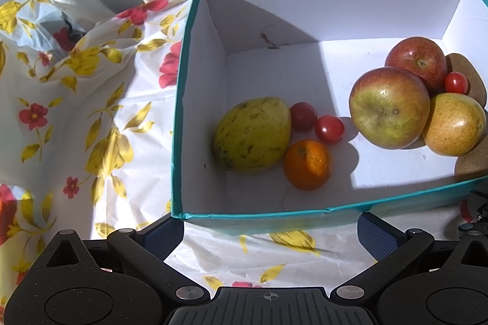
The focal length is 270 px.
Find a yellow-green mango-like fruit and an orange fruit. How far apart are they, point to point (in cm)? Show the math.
Yellow-green mango-like fruit: at (253, 133), depth: about 20.1 cm
Orange fruit: at (306, 159), depth: about 20.9 cm
Gap in the image plane: about 4.5 cm
Depth gap = 20.9 - 20.1 = 0.8 cm
Total distance = sqrt(gap in the image plane^2 + depth gap^2) = sqrt(4.5^2 + 0.8^2) = 4.6 cm
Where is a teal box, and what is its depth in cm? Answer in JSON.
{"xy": [296, 32], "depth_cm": 28.1}
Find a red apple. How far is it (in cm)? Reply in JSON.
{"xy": [388, 99], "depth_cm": 18.9}
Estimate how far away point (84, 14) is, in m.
0.335
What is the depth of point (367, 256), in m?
0.207
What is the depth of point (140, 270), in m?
0.066
